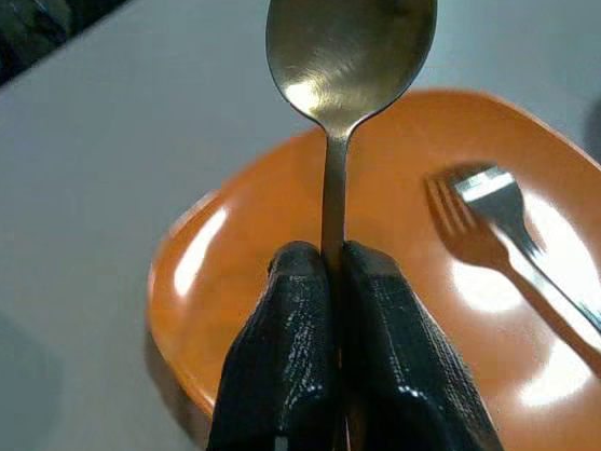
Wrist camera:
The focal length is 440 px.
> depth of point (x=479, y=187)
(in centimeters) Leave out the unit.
20.8
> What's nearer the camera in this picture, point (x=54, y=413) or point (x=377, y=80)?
point (x=377, y=80)
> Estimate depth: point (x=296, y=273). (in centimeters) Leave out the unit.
8.0
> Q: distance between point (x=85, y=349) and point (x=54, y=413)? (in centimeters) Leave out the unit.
3.1
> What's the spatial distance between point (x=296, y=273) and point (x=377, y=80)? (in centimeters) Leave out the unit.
6.1
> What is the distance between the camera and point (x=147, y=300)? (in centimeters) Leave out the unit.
22.2
